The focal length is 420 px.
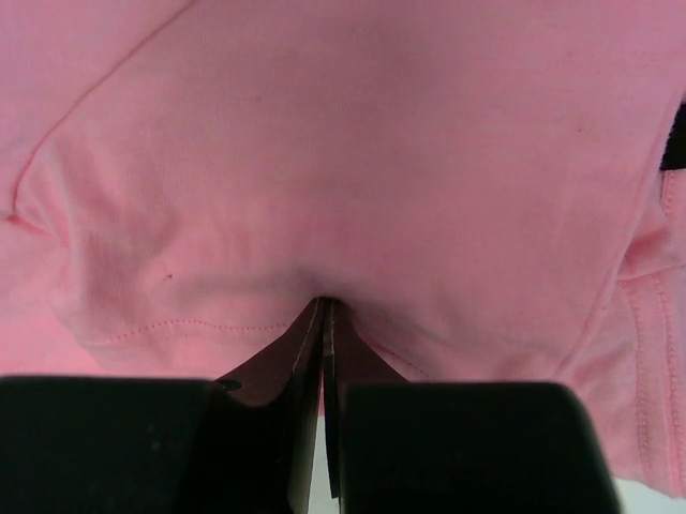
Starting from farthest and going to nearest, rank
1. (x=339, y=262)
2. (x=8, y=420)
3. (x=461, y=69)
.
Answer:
1. (x=339, y=262)
2. (x=461, y=69)
3. (x=8, y=420)

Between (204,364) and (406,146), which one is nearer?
(406,146)

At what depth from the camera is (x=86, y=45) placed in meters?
0.12

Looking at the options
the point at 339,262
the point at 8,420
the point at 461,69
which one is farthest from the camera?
the point at 339,262

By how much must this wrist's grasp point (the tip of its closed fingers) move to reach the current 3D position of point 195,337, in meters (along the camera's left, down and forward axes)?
(0.049, 0.011, 0.008)

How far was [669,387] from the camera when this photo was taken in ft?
0.41

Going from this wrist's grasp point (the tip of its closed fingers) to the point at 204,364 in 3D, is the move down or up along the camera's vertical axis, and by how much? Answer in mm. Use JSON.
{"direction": "down", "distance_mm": 22}

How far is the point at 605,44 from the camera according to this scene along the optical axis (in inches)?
3.96

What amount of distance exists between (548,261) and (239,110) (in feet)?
0.32

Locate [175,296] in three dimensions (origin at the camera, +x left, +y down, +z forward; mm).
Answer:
(60, 12, 151)

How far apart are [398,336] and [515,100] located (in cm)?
7.9

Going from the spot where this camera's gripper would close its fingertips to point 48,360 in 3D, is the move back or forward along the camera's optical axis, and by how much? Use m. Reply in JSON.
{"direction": "forward", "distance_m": 0.034}

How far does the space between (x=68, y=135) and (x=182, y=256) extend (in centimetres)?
5.1

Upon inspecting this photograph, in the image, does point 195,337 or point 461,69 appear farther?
point 195,337

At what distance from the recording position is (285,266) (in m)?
0.14

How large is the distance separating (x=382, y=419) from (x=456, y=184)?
0.10 m

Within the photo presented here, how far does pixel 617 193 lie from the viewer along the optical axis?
109 millimetres

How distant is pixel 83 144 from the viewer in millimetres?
130

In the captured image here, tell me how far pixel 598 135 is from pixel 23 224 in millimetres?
189

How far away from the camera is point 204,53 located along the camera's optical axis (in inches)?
4.54

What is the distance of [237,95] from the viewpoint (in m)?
0.12

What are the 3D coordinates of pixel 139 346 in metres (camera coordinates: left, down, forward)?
(0.078, 0.032, 0.161)

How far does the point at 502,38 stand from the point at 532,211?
45mm

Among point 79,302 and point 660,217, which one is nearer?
point 660,217

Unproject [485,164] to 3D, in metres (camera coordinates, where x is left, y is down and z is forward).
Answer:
(-0.039, -0.027, 0.114)

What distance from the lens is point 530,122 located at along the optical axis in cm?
11.0

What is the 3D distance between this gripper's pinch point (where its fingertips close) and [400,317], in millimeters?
29
